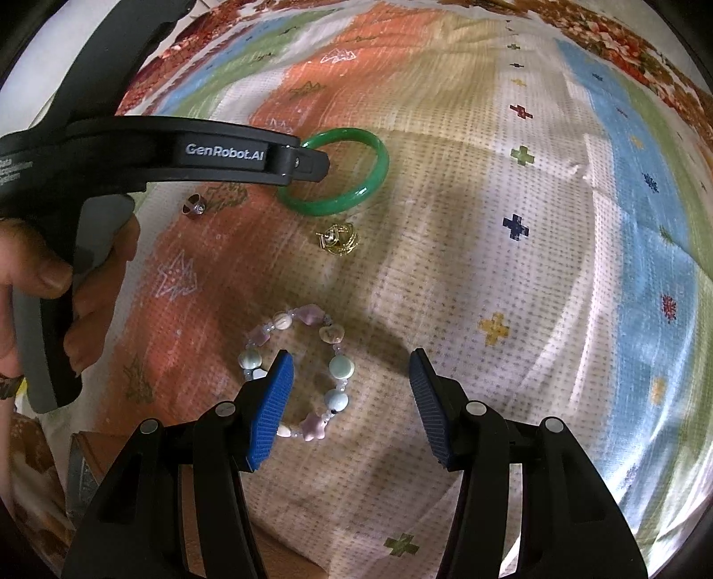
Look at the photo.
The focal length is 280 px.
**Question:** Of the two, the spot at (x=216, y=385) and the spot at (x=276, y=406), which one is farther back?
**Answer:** spot at (x=216, y=385)

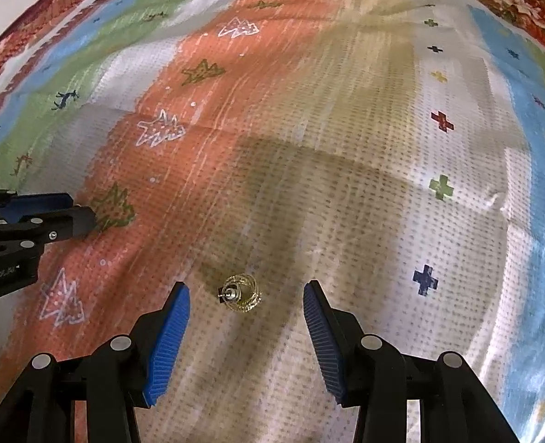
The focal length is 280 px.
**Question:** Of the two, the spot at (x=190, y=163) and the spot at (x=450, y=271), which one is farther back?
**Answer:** spot at (x=190, y=163)

